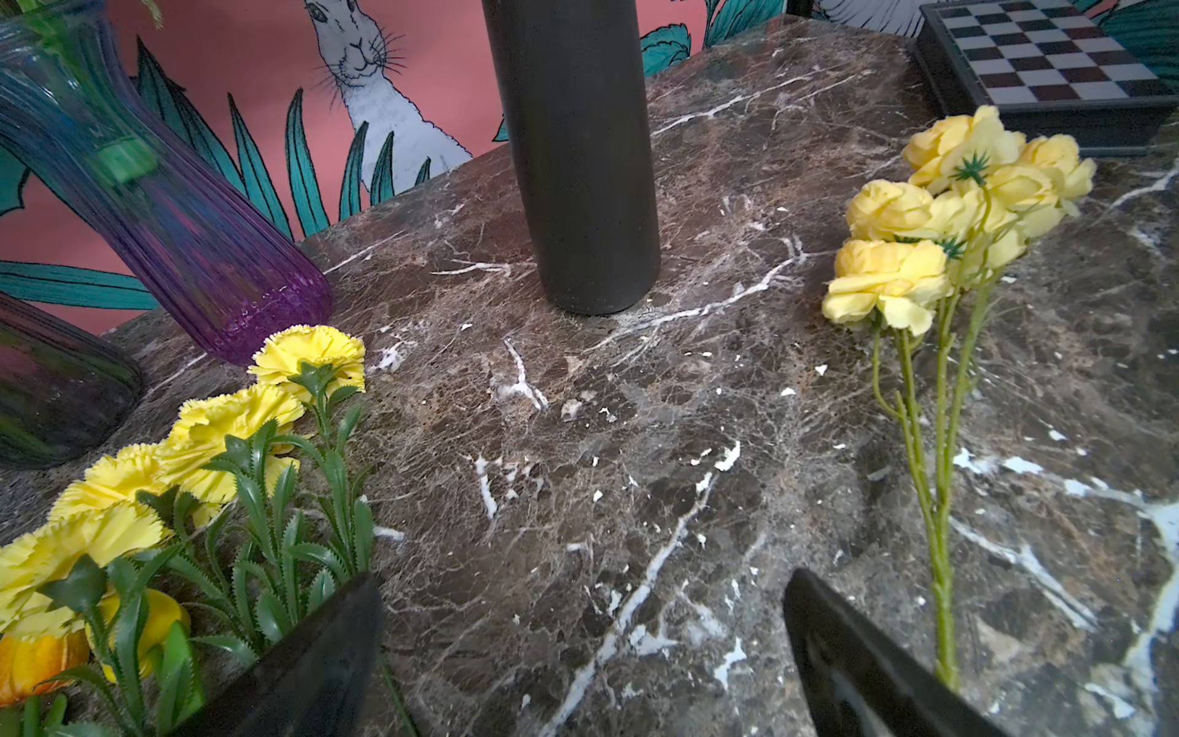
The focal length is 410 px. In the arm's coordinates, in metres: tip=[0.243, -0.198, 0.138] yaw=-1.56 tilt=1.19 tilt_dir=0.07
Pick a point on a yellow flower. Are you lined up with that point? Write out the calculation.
Yellow flower: at (321, 346)
Where the gripper would land if it went straight down: (620, 667)
Error right in the image: about -0.189 m
Error up in the image: about 0.166 m
Image right, in the arm's axes = (cos(yaw), sin(yaw)) = (cos(-1.56), sin(-1.56)) = (0.011, -1.000)
Image up, in the arm's axes = (-sin(yaw), cos(yaw)) = (1.000, 0.011)
Move = error right * image right + error up * image up = -0.189 * (0.011, -1.000) + 0.166 * (1.000, 0.011) = (0.164, 0.191) m
Goal = tip + move = (0.243, -0.198) + (0.164, 0.191) = (0.407, -0.007) m
Length of the move = sqrt(0.164^2 + 0.191^2) = 0.252 m
Lined up (within 0.02 m)? 0.252 >= 0.02, so no
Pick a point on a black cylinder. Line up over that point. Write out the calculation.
Black cylinder: at (567, 57)
Where the gripper would land if it went straight down: (620, 667)
Error right in the image: about 0.001 m
Error up in the image: about 0.211 m
Image right, in the arm's axes = (cos(yaw), sin(yaw)) = (cos(-1.56), sin(-1.56)) = (0.011, -1.000)
Image up, in the arm's axes = (-sin(yaw), cos(yaw)) = (1.000, 0.011)
Move = error right * image right + error up * image up = 0.001 * (0.011, -1.000) + 0.211 * (1.000, 0.011) = (0.211, 0.001) m
Goal = tip + move = (0.243, -0.198) + (0.211, 0.001) = (0.454, -0.197) m
Length of the move = sqrt(0.211^2 + 0.001^2) = 0.211 m
Lined up before the move (within 0.02 m)? 0.211 >= 0.02, so no
